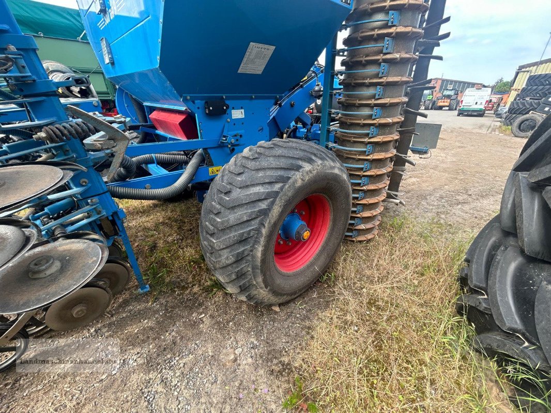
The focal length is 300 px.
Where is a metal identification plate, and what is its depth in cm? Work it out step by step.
Position in the image: (256, 58)
Endpoints: (243, 73), (268, 45)
Apparent span = √((268 - 243)² + (73 - 45)²) = 38 px
Physical span ≈ 26.3 cm
Depth = focal length · physical span / apparent span = 300 · 26.3 / 38 = 207.6 cm
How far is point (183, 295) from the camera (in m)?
2.282
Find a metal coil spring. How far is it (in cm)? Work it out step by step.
Position in the image: (65, 132)
Endpoints: (33, 137), (94, 128)
Apparent span = √((94 - 33)² + (137 - 128)²) = 62 px
Physical span ≈ 34.2 cm
Depth = focal length · physical span / apparent span = 300 · 34.2 / 62 = 165.5 cm
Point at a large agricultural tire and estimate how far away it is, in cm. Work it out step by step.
Position in the image: (264, 215)
Endpoints: (232, 293), (317, 146)
Apparent span = √((317 - 232)² + (293 - 146)²) = 170 px
Physical span ≈ 103.2 cm
Depth = focal length · physical span / apparent span = 300 · 103.2 / 170 = 182.1 cm
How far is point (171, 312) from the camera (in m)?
2.136
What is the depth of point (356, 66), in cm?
229.2
